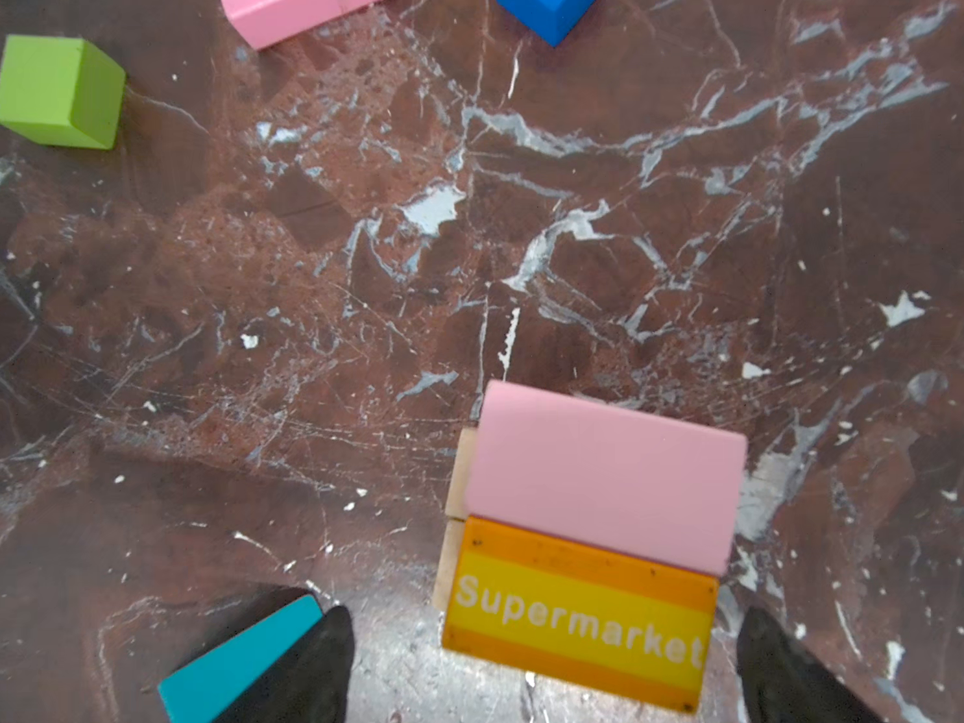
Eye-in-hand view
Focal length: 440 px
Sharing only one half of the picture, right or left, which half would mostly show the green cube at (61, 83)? left
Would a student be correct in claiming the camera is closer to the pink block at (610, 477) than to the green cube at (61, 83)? yes
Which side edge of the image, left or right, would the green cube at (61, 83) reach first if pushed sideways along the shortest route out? left
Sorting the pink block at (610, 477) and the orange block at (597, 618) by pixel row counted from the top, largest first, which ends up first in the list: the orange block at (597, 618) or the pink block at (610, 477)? the orange block
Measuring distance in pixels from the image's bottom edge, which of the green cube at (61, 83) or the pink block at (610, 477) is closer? the pink block
